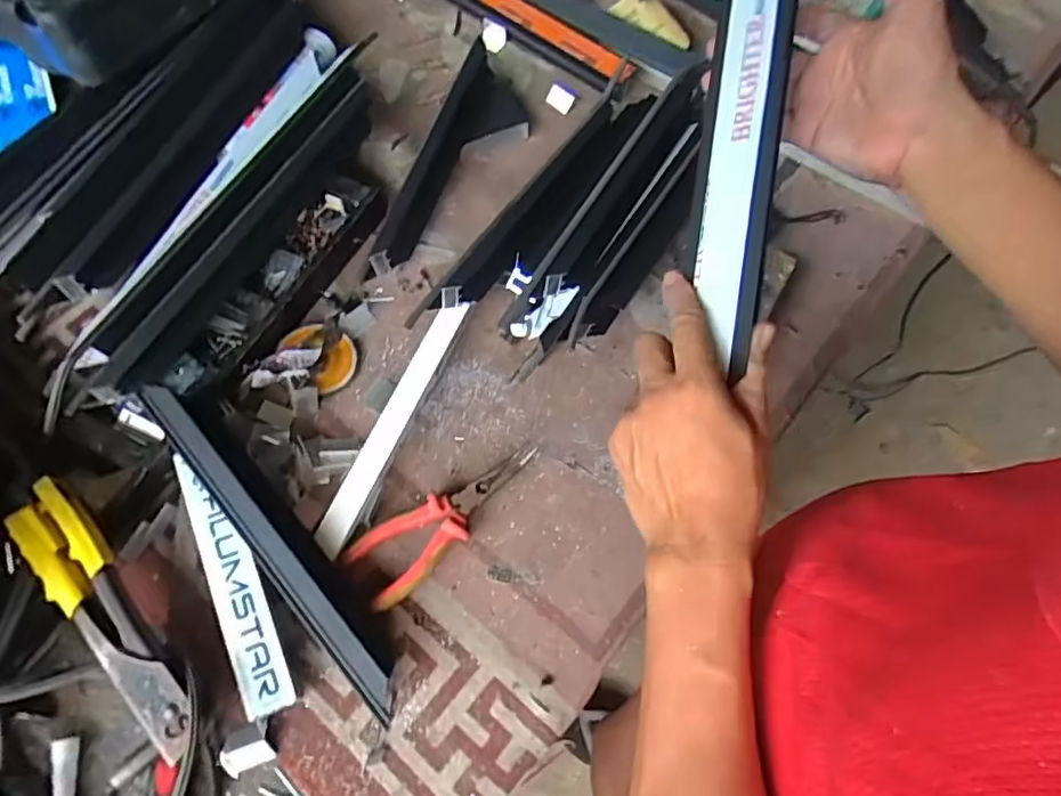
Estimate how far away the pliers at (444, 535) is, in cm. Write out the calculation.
Opposite edges: (372, 600), (537, 453)
Actual size parallel to the image plane: about 20.9 cm
Size in the image = sqrt((537 - 372)^2 + (600 - 453)^2) = 221 px
Focal length: about 660 px
Depth = focal length * actual size / size in the image = 660 * 20.9 / 221 = 62.4 cm
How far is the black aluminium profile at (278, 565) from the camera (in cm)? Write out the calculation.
Opposite edges: (146, 386), (393, 699)
Actual size parallel to the image plane: about 34.8 cm
Size in the image = sqrt((393 - 146)^2 + (699 - 386)^2) = 399 px
Depth = focal length * actual size / size in the image = 660 * 34.8 / 399 = 57.6 cm
